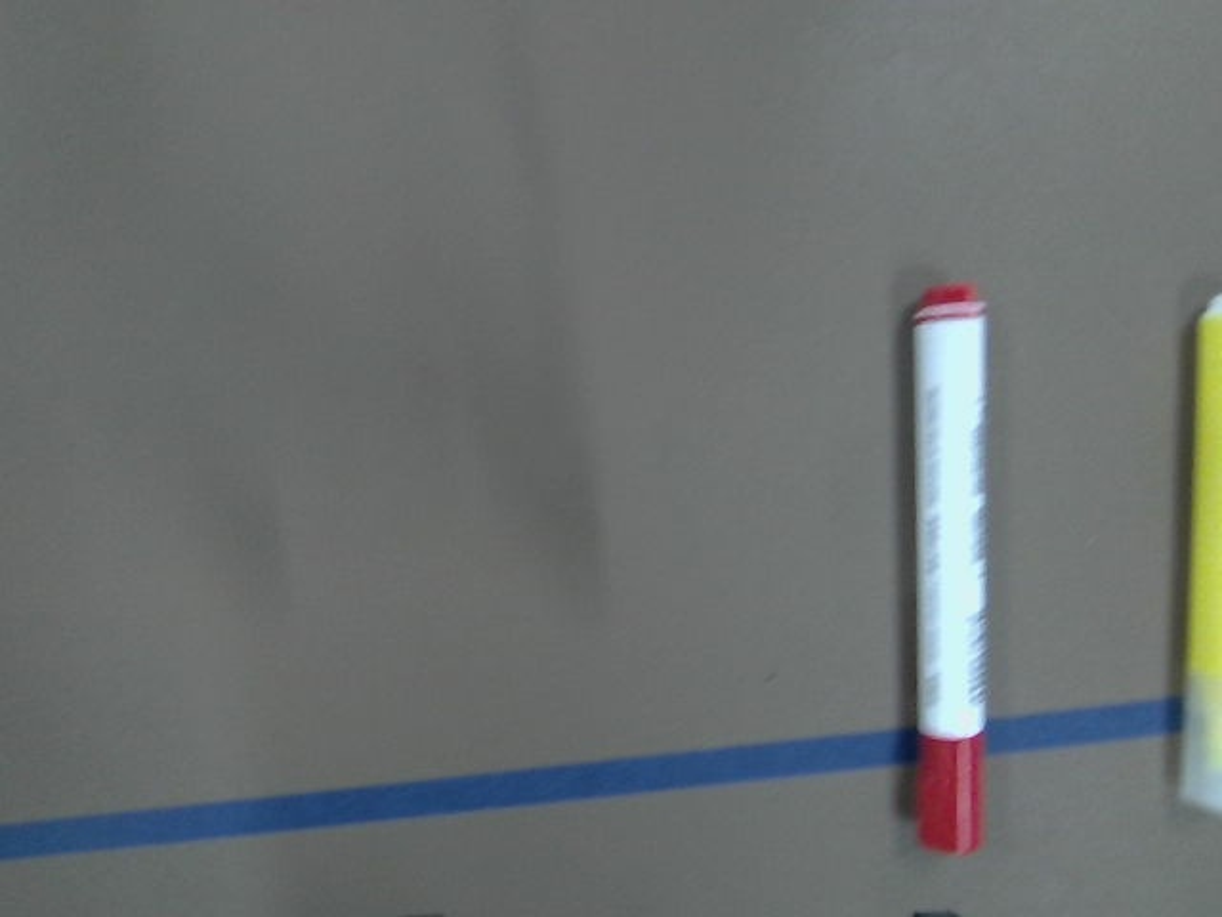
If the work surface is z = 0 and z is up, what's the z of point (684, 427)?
Its height is 0.0 centimetres.
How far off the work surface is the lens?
It's 22.6 centimetres up.
